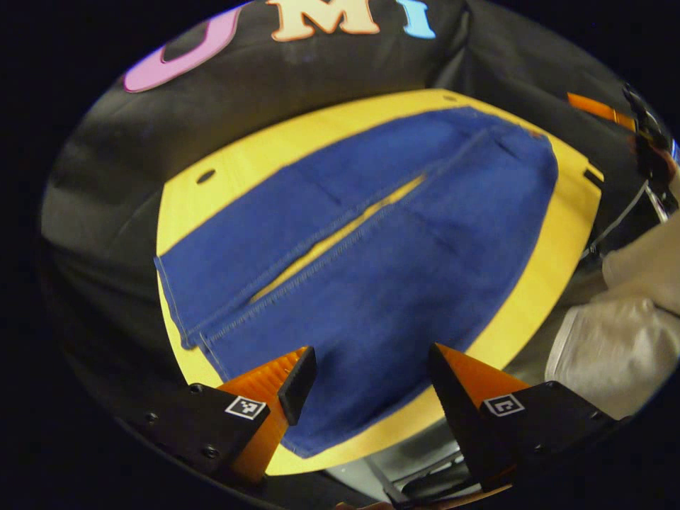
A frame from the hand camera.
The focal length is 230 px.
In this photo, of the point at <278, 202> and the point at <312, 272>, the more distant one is the point at <278, 202>.
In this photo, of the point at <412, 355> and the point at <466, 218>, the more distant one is the point at <466, 218>.
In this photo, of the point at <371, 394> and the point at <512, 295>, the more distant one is the point at <512, 295>.
